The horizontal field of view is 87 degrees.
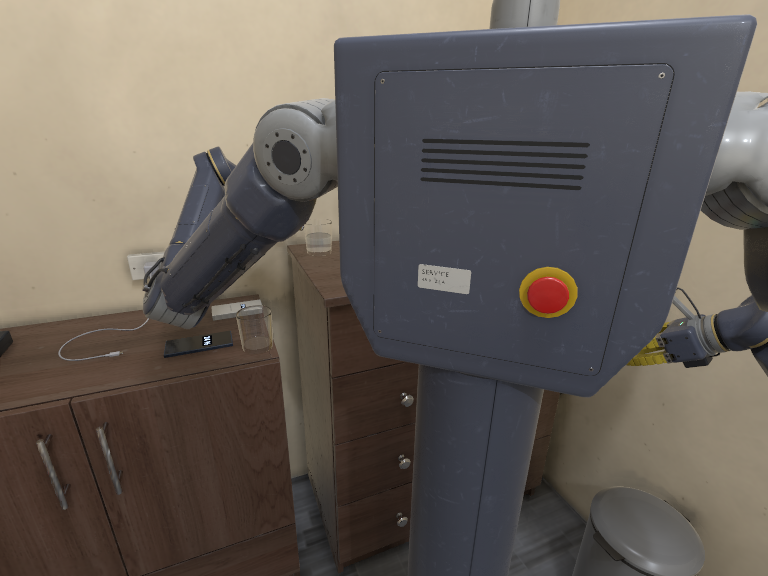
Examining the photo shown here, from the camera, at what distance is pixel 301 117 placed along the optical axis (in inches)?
17.31

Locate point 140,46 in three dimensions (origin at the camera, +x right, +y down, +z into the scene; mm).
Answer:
(-577, -573, 960)

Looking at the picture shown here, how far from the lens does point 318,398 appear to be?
1.171 meters

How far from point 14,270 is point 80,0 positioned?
0.657 metres

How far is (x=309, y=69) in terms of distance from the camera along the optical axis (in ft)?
3.662

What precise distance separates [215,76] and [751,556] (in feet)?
5.797

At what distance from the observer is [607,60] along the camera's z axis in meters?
0.286

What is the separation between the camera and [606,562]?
1.012m

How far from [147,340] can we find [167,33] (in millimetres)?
743

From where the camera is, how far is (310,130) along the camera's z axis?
0.441m

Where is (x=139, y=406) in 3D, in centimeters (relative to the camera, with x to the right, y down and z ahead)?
(-50.3, 24.4, 83.3)

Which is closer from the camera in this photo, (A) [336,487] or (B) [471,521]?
(B) [471,521]

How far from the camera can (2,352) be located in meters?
0.928

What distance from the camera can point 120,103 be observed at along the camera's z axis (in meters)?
0.983

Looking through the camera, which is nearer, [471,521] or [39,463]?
[471,521]

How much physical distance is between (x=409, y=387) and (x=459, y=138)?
83.8 centimetres

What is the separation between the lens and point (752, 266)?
0.383 metres

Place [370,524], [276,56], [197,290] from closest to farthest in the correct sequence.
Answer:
[197,290]
[276,56]
[370,524]

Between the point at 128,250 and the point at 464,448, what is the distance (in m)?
1.056

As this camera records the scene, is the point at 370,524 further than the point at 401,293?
Yes

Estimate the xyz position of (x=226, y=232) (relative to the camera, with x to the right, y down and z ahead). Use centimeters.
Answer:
(-21.9, -7.7, 56.4)

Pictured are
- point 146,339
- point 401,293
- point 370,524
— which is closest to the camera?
point 401,293

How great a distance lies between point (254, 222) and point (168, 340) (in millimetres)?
619
